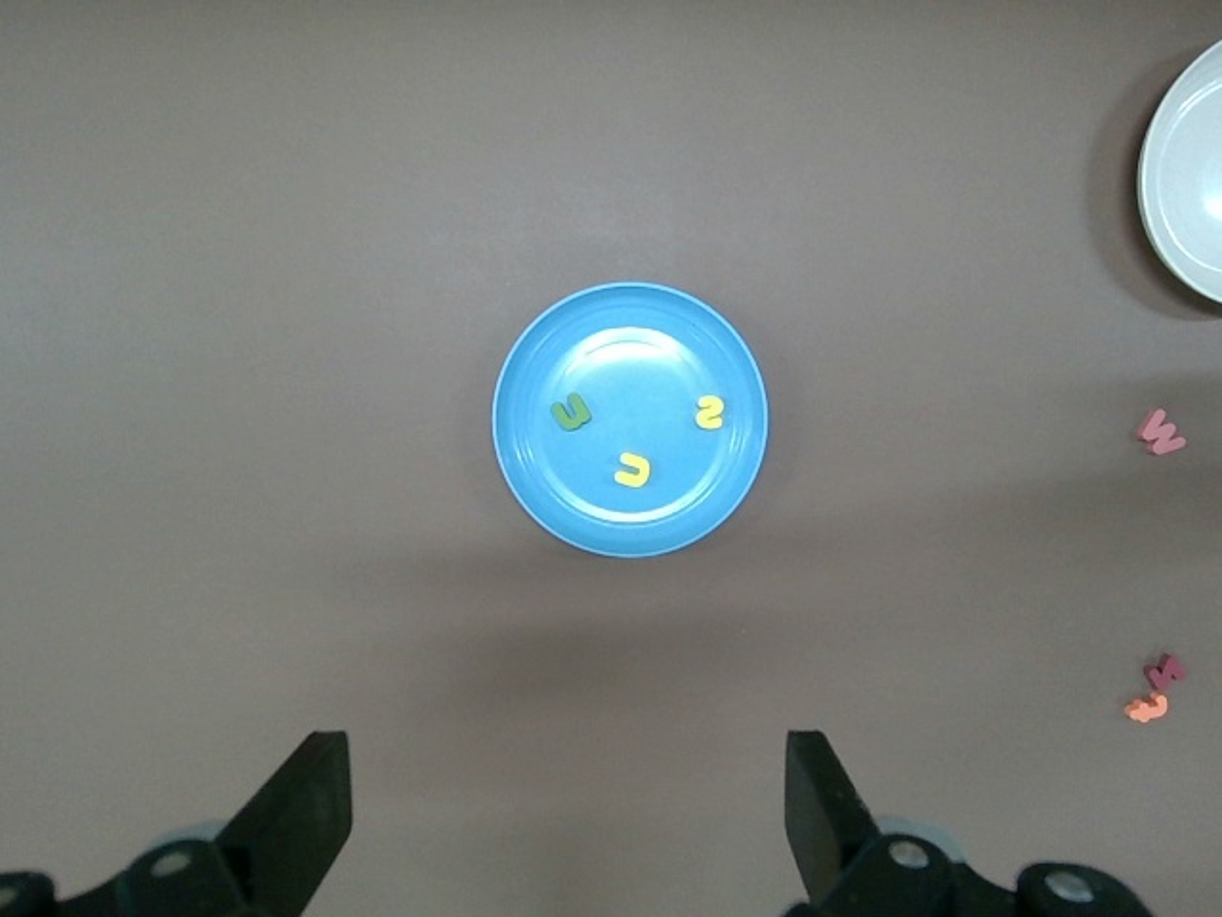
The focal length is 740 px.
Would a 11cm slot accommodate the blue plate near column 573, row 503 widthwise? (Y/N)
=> N.
